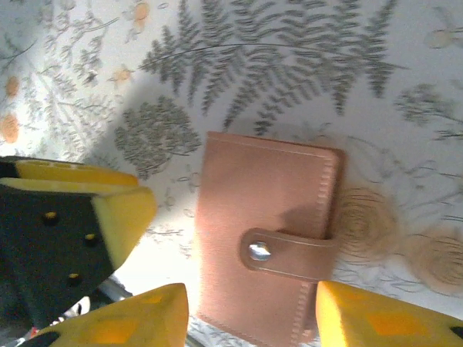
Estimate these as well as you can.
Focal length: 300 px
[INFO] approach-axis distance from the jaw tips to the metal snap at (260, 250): 0.049 meters
